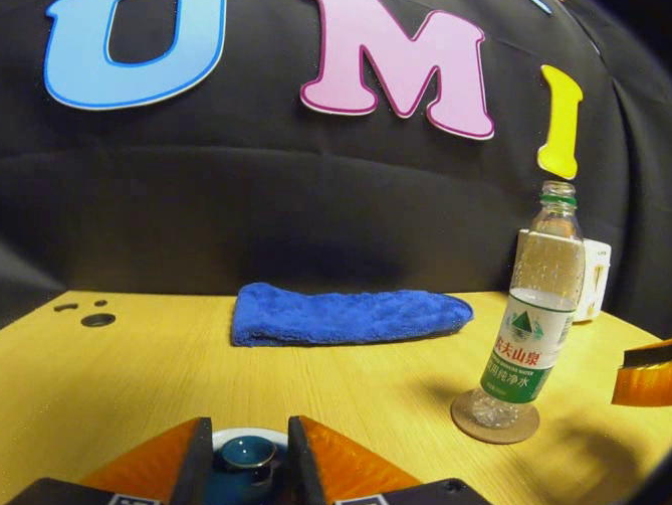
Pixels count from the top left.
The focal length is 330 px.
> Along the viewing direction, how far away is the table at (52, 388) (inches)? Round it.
Around 7 in.
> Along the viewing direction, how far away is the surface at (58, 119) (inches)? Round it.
Around 12 in.
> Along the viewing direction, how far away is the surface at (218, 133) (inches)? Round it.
Around 15 in.
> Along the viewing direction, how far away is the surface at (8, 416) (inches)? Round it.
Around 5 in.
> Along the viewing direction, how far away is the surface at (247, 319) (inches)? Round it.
Around 15 in.
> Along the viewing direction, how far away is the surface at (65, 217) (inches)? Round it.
Around 14 in.
